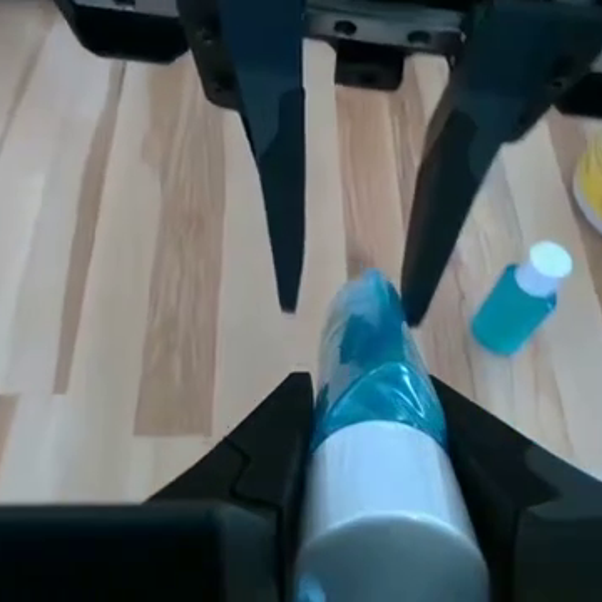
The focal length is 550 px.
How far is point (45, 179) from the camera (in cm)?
40.4
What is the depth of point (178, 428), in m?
0.323
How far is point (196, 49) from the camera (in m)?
0.141
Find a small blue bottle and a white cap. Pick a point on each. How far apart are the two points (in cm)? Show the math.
Small blue bottle: at (515, 310), depth ≈ 30.9 cm
White cap: at (549, 266), depth ≈ 28.0 cm
Gap in the image plane ≈ 2.4 cm
Depth gap = 30.9 - 28.0 = 2.9 cm
Distance = √(gap in the image plane² + depth gap²) = √(2.4² + 2.9²) = 3.8 cm
